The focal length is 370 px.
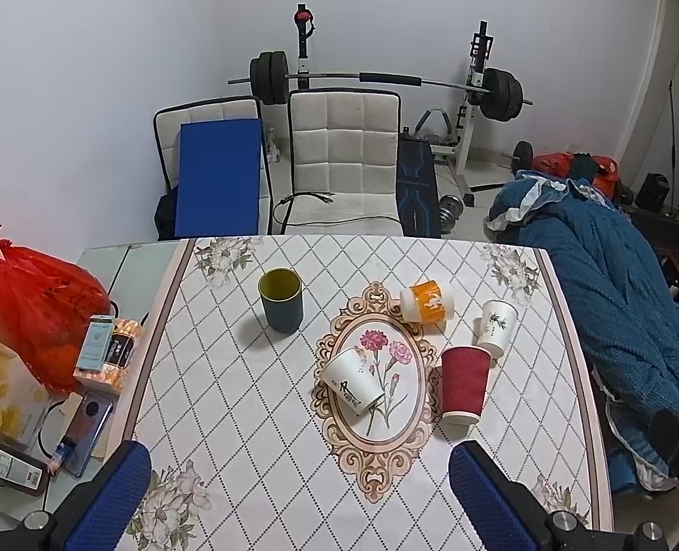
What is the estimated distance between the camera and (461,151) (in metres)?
2.273

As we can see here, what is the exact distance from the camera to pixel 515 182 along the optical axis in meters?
1.800

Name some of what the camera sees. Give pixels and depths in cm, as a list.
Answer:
- table (235, 408): 56.3 cm

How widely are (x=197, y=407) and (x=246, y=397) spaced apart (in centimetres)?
8.8

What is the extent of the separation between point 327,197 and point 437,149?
4.354ft

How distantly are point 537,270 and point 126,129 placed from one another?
127.7 centimetres

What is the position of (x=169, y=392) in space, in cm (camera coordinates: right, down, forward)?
(-30.2, 20.2, 57.4)

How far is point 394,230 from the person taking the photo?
133.0 centimetres

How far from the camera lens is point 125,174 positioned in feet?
3.399

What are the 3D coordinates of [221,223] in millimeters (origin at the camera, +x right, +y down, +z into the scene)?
(-404, -191, 1220)

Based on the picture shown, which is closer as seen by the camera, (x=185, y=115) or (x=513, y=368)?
(x=513, y=368)

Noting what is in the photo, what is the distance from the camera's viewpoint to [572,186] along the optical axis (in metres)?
1.604

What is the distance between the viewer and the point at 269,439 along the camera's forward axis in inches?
20.88

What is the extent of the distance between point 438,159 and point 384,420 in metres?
2.315

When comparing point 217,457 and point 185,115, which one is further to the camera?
point 185,115

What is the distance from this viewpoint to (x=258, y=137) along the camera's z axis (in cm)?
122.0

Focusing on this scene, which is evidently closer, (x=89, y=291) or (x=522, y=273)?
(x=89, y=291)

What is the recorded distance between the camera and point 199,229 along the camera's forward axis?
1208 millimetres
